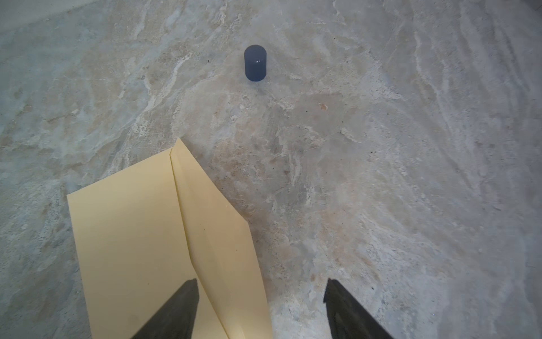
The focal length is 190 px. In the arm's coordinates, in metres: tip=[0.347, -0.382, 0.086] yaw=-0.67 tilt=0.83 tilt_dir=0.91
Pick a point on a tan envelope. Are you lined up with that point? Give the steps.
Tan envelope: pixel (132, 229)
Spot straight below the gripper: (261, 276)
Offset right in the image ≈ -0.121 m
Offset up in the image ≈ 0.039 m
Image right, in the arm's axes = (cos(yaw), sin(yaw)) = (cos(-0.67), sin(-0.67)) = (0.784, -0.621)
Image up, in the arm's axes = (-sin(yaw), cos(yaw)) = (0.621, 0.784)
Move = offset right × image right + offset up × image up = -0.121 × (0.784, -0.621) + 0.039 × (0.621, 0.784) = (-0.071, 0.106) m
Target = tip + move = (0.347, -0.382) + (-0.071, 0.106) = (0.276, -0.276) m
Distance to move = √((-0.071)² + 0.106²) = 0.128 m
Lined up (within 0.02 m)? 0.128 ≥ 0.02, so no
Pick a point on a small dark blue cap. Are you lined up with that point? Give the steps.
Small dark blue cap: pixel (255, 63)
Spot straight below the gripper: (261, 276)
Offset right in the image ≈ -0.005 m
Offset up in the image ≈ 0.201 m
Image right, in the arm's axes = (cos(yaw), sin(yaw)) = (cos(-0.67), sin(-0.67)) = (0.784, -0.621)
Image up, in the arm's axes = (-sin(yaw), cos(yaw)) = (0.621, 0.784)
Move = offset right × image right + offset up × image up = -0.005 × (0.784, -0.621) + 0.201 × (0.621, 0.784) = (0.121, 0.161) m
Target = tip + move = (0.347, -0.382) + (0.121, 0.161) = (0.468, -0.221) m
Distance to move = √(0.121² + 0.161²) = 0.201 m
Lined up (within 0.02 m)? 0.201 ≥ 0.02, so no
